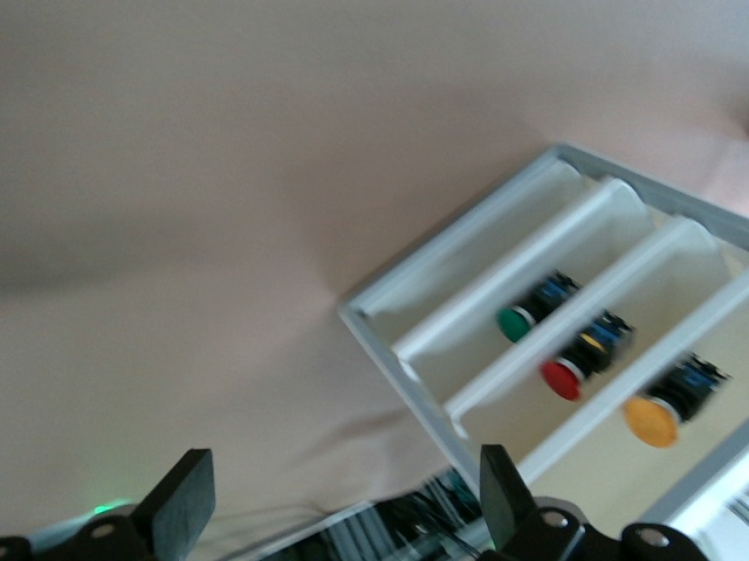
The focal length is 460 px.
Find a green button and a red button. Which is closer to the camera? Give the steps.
Green button: pixel (513, 324), depth ≈ 41.8 cm
Red button: pixel (559, 379), depth ≈ 37.0 cm
Compare the depths: 37.0 < 41.8
Closer to the camera: red button
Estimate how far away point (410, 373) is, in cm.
37.4
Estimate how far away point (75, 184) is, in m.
0.279
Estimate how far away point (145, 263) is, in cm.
33.0
